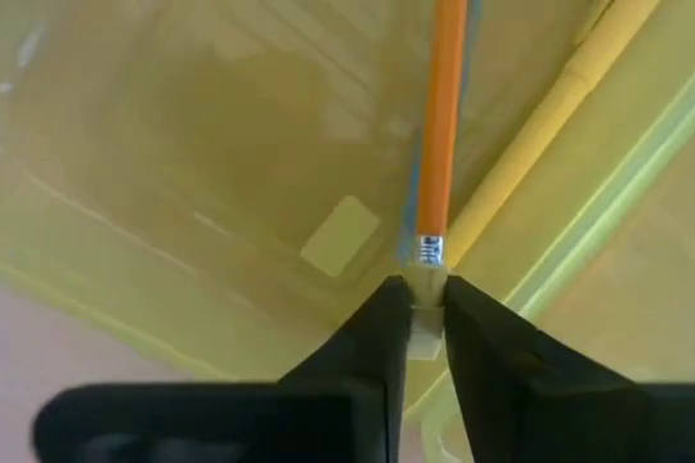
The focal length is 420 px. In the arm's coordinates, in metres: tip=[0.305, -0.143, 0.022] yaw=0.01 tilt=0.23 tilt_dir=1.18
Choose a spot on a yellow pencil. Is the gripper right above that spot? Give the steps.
Yellow pencil: pixel (573, 95)
Spot straight below the gripper: (418, 301)
Offset right in the picture ≈ 0.050 m
Offset up in the picture ≈ 0.056 m
Picture right, in the arm's axes = (cos(yaw), sin(yaw)) = (cos(0.01), sin(0.01)) = (1.000, 0.010)
Picture up, in the arm's axes = (-sin(yaw), cos(yaw)) = (-0.010, 1.000)
Move = offset right · picture right + offset up · picture up = 0.050 · (1.000, 0.010) + 0.056 · (-0.010, 1.000) = (0.049, 0.057) m
Goal = tip + move = (0.305, -0.143) + (0.049, 0.057) = (0.354, -0.086) m
Distance to move = √(0.049² + 0.057²) = 0.075 m
Lined up (within 0.02 m)? 0.075 ≥ 0.02, so no
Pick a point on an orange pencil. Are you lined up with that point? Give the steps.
Orange pencil: pixel (438, 116)
Spot straight below the gripper: (418, 301)
Offset right in the picture ≈ 0.004 m
Offset up in the picture ≈ 0.047 m
Picture right, in the arm's axes = (cos(yaw), sin(yaw)) = (cos(0.01), sin(0.01)) = (1.000, 0.010)
Picture up, in the arm's axes = (-sin(yaw), cos(yaw)) = (-0.010, 1.000)
Move = offset right · picture right + offset up · picture up = 0.004 · (1.000, 0.010) + 0.047 · (-0.010, 1.000) = (0.004, 0.047) m
Goal = tip + move = (0.305, -0.143) + (0.004, 0.047) = (0.309, -0.096) m
Distance to move = √(0.004² + 0.047²) = 0.047 m
Lined up (within 0.02 m)? 0.047 ≥ 0.02, so no
